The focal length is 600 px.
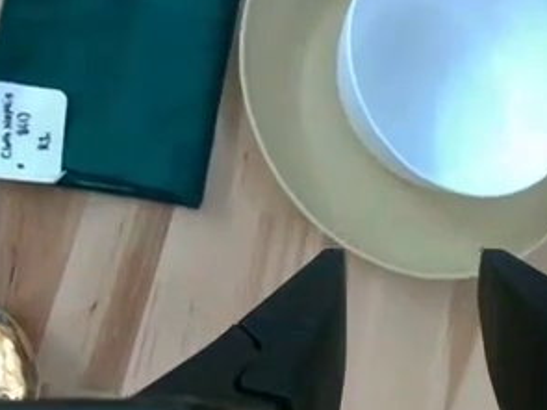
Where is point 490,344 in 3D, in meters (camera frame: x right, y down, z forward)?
(0.035, 0.023, 0.094)

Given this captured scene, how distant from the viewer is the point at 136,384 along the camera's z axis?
0.336m

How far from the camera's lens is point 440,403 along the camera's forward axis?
0.372m

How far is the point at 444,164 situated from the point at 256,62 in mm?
136

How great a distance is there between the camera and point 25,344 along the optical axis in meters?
0.313

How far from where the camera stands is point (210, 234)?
13.82 inches

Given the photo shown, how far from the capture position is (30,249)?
13.01 inches

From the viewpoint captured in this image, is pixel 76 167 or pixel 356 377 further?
pixel 356 377

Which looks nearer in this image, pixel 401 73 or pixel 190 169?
pixel 190 169

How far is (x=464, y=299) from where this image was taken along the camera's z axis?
1.252 feet

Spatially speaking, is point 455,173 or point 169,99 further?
point 455,173

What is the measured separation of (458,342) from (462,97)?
0.162 metres

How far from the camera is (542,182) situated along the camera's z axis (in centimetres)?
38.2

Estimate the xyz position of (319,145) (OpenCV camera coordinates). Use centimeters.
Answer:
(2.9, -3.6, 36.2)

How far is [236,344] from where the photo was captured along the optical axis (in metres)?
0.071

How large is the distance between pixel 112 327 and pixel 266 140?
128 millimetres

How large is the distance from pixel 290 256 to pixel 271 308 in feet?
0.920

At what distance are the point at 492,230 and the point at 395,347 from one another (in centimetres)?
9.6

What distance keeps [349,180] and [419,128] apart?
0.062 m

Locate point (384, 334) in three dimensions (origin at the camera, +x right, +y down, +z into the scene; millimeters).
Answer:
(69, 80, 368)

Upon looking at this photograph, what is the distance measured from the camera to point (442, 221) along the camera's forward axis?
14.63 inches
